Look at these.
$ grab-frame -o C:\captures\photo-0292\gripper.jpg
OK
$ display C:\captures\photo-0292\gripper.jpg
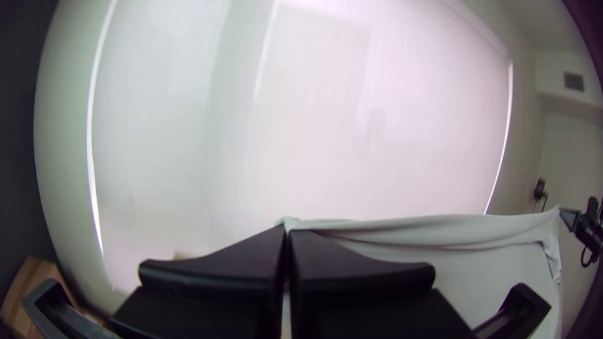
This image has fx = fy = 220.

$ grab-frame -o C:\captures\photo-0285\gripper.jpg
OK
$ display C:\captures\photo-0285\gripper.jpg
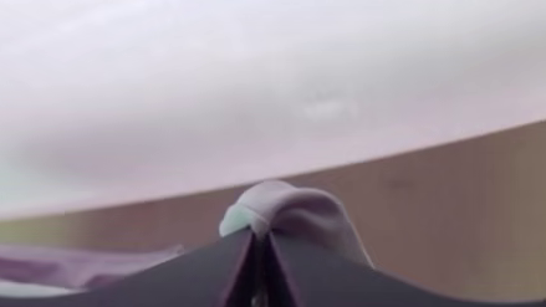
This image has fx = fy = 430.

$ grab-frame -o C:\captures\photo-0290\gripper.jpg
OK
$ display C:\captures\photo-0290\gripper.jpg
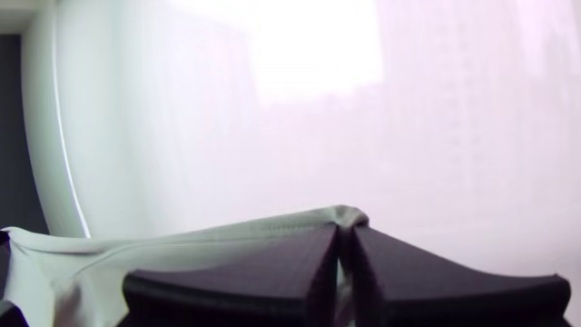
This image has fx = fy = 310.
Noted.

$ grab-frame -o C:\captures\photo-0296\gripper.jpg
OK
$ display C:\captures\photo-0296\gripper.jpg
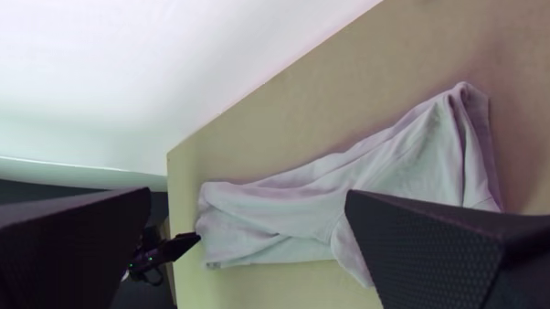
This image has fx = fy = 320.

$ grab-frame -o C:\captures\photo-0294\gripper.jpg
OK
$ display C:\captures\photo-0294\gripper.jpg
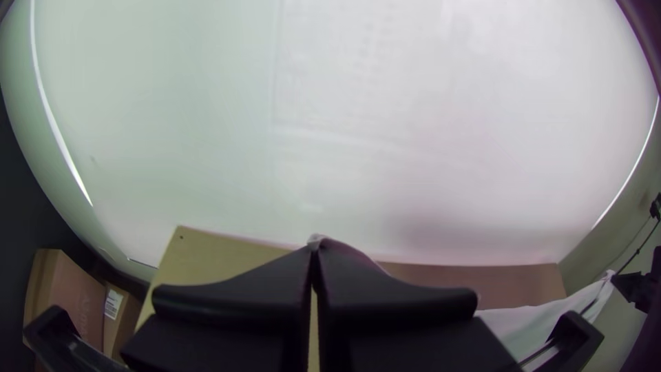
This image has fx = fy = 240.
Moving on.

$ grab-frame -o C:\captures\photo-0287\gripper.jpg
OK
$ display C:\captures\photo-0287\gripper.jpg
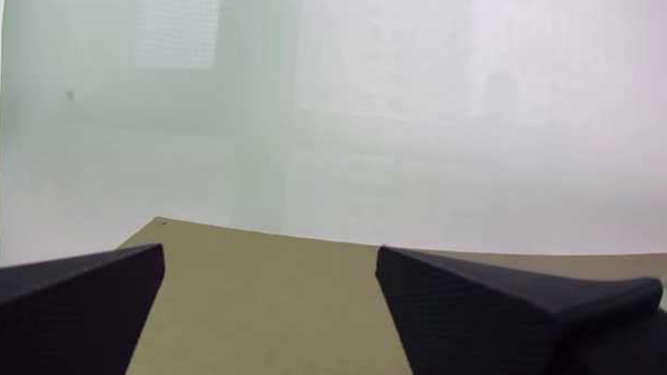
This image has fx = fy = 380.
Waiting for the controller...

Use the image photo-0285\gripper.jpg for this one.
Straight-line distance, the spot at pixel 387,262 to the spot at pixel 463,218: 9.5 cm.
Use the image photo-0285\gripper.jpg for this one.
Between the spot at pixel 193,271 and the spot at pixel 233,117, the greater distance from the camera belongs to the spot at pixel 233,117.
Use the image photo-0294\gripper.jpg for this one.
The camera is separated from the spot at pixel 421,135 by 29.6 cm.
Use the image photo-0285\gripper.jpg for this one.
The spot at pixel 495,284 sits 36.7 cm from the camera.
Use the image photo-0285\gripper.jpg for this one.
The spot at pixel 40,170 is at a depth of 49.9 cm.
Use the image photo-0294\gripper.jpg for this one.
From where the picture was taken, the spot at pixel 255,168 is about 35.6 cm away.
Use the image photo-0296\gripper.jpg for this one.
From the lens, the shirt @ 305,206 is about 45.2 cm away.
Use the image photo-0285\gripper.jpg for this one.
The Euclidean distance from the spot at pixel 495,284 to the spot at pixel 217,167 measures 34.0 cm.
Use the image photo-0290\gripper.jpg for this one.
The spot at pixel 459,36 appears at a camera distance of 51.2 cm.
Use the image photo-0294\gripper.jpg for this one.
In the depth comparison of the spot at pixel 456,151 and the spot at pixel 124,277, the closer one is the spot at pixel 456,151.
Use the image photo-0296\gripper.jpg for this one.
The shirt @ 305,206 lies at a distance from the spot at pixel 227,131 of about 31.0 cm.
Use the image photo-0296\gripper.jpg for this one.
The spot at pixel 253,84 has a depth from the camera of 62.4 cm.
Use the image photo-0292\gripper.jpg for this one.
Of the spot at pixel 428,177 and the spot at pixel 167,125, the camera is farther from the spot at pixel 428,177.
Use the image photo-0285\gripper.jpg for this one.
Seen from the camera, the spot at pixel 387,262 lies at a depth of 40.9 cm.
